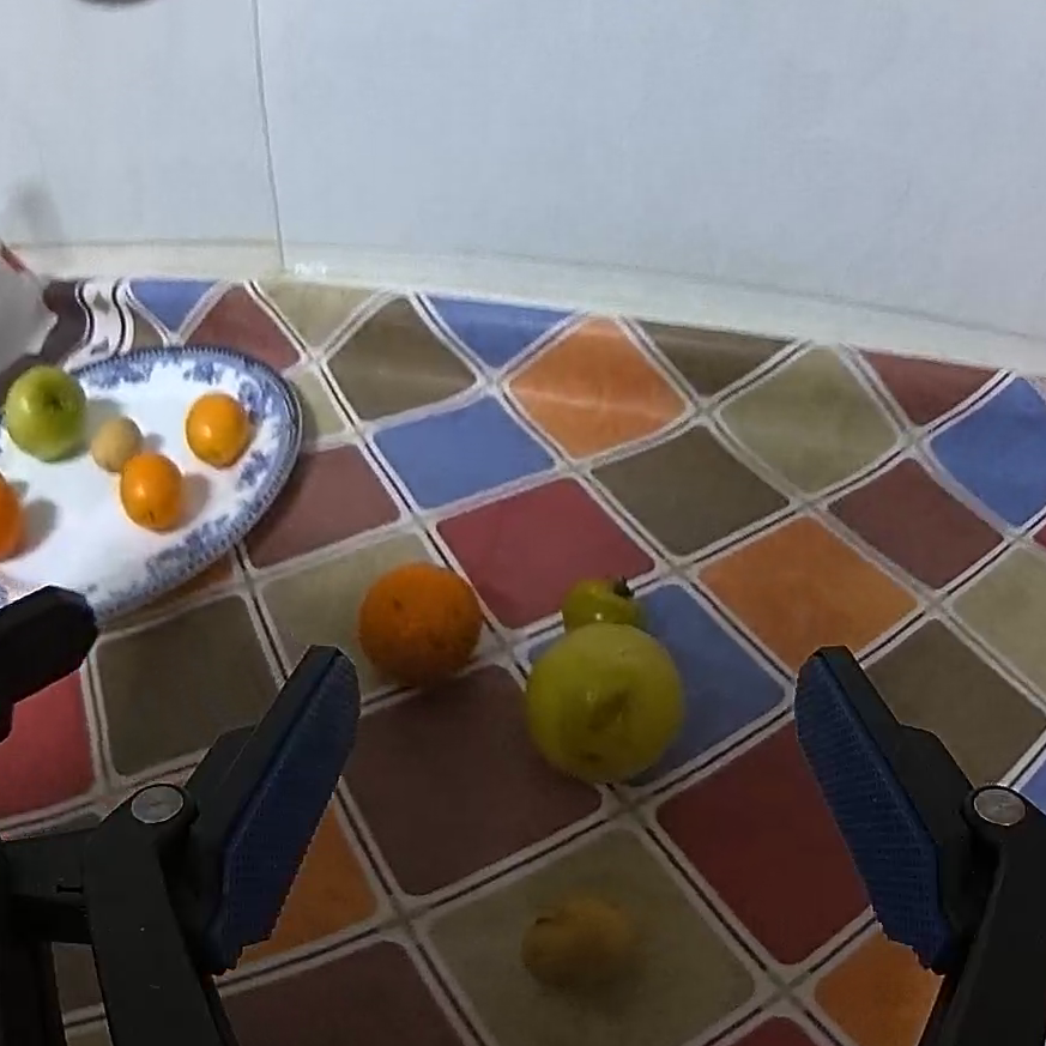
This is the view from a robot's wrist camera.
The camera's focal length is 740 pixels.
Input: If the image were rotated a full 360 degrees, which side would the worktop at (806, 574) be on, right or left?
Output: right
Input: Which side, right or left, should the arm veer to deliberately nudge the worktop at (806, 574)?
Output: right
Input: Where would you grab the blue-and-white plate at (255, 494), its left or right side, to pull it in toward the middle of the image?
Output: right
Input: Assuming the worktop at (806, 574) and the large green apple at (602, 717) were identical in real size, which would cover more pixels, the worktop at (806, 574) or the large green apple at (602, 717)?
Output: the large green apple
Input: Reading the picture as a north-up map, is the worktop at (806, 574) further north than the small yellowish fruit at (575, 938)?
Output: yes
